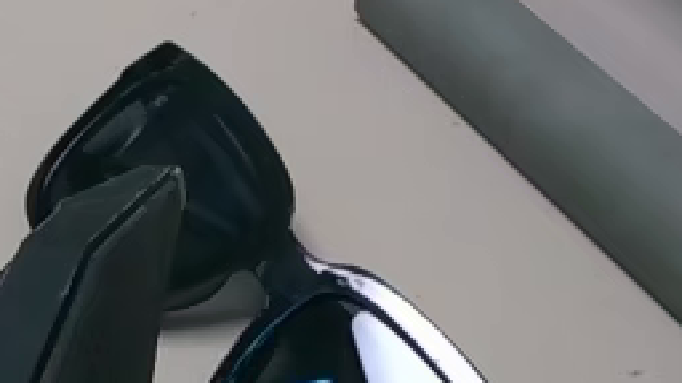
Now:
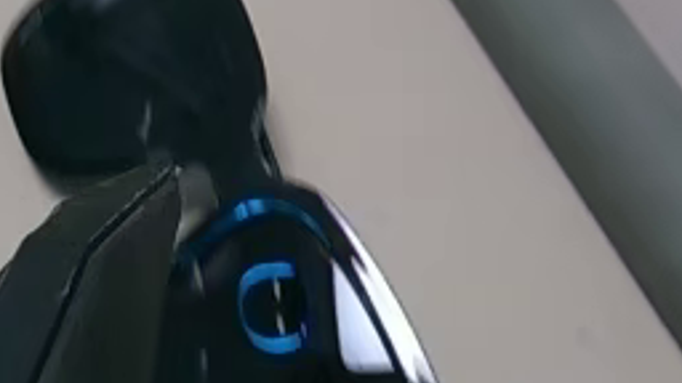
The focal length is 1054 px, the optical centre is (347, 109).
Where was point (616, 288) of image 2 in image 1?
[652, 319]
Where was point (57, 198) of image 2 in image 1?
hidden
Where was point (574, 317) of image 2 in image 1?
[620, 353]
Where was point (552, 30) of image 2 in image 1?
[537, 94]
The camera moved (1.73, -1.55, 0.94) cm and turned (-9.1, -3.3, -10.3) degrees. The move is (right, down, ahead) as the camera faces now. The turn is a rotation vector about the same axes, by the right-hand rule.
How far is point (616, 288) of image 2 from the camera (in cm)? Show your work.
In image 1: (652, 319)
Lens distortion: small
With the camera's turn undone = (652, 319) rotated by (9.1, 3.3, 10.3) degrees = (683, 208)
Disparity in y = 208 - 288 = -80 px
Pixels from centre = 208 - 109 = 99 px
Depth = (focal length × move down - pixels from centre × move ahead) / disparity = (1054 × (-1.55) - 99 × 0.94) / (-80) = (-1633.7 - 93.06) / (-80) = -1726.76 / (-80) = 21.6 cm
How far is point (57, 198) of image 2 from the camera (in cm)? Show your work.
In image 1: hidden, so can't triangulate
Depth by eye ≈ 20.4 cm
